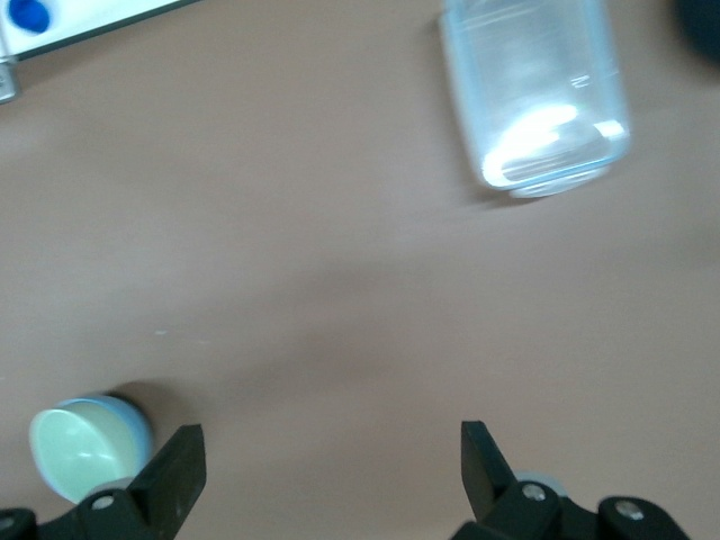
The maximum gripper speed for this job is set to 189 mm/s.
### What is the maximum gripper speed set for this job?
189 mm/s

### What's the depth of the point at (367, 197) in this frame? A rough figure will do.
0.51 m

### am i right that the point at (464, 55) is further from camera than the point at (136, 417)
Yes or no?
no

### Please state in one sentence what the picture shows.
The picture shows a robot gripper above a brownish surface on which several household-type items are placed.

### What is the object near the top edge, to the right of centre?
A clear plastic container

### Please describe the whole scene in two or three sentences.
A camera looks down on a plain brownish surface, with two black gripper fingers entering from the bottom edge. A clear plastic container rests towards the upper right, and round pale green and blue cup-like items are at the lower left. Parts of a white object with a blue spot and of a dark object are visible in the upper corners.

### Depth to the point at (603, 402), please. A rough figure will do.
0.51 m

